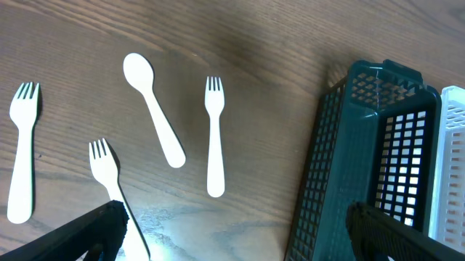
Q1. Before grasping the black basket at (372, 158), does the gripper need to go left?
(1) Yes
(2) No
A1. 2

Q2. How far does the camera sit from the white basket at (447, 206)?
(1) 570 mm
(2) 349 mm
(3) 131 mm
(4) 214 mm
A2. 2

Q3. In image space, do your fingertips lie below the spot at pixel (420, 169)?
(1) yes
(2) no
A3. 1

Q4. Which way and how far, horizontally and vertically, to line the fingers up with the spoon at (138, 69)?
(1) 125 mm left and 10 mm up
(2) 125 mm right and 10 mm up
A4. 1

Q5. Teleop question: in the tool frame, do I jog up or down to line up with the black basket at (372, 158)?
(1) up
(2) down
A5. 2

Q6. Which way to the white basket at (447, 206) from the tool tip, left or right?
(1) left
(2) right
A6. 2

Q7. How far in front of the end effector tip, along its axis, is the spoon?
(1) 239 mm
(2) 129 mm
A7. 1

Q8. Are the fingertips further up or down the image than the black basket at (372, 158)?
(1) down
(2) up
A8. 1

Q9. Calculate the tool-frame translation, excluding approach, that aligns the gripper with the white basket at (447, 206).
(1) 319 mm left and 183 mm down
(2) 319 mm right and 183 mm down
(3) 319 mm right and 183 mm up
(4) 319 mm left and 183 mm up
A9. 2

